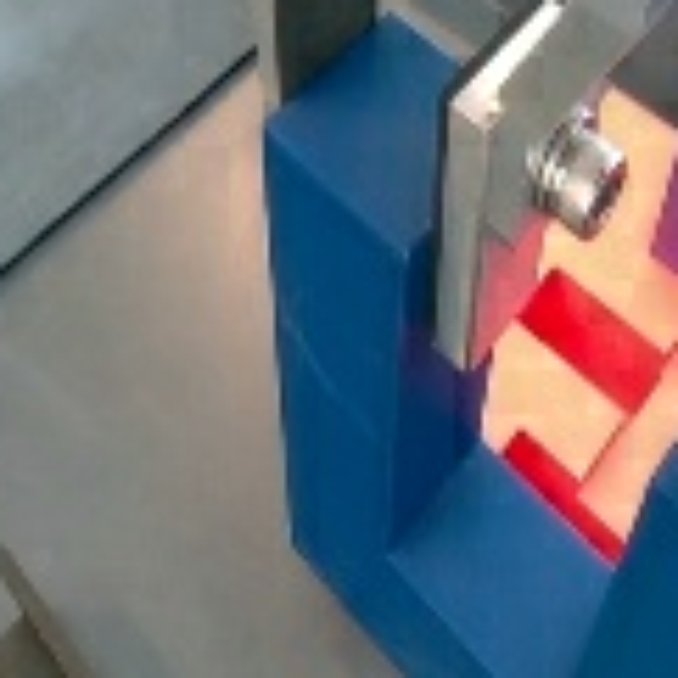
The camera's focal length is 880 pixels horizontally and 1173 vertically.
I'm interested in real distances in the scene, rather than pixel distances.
line length pixel (299, 607) to pixel (557, 451)	0.13m
farther from lens, pixel (58, 647) or pixel (355, 378)	pixel (58, 647)
pixel (299, 445) observed depth	0.18m
distance from pixel (355, 378) to pixel (25, 109)	0.42m
